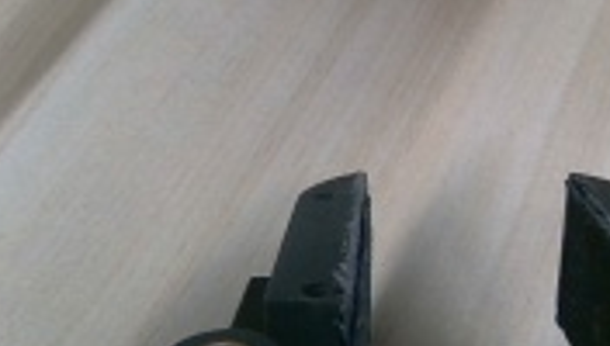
- Note to self: check how much farther point (60, 108) is from the camera than point (317, 195). Answer in a sentence.
- Point (60, 108) sits 1.5 inches further back.
- So how far away from us is point (15, 88) in this picture? Answer in a sentence.
- The depth is 5.4 inches.
- How far away does point (532, 46) sit from the point where this was shot? Tell me briefly.
- 5.8 inches.
- Along the viewing direction, how far away is point (15, 60)? Tell me briefly.
- 5.4 inches or so.
- Find the distance between point (247, 247) and the camera. Answer in a sentence.
- Its depth is about 5.0 inches.
- Work out how far point (317, 195) is from point (60, 108). Tell me briefly.
- About 2.4 inches.
- What's the camera's distance to point (518, 185)? Tell me briefly.
- Looks like 5.3 inches.
- Please give distance of point (15, 60) from point (15, 88). Answer in a sentence.
- It comes to 0.2 inches.
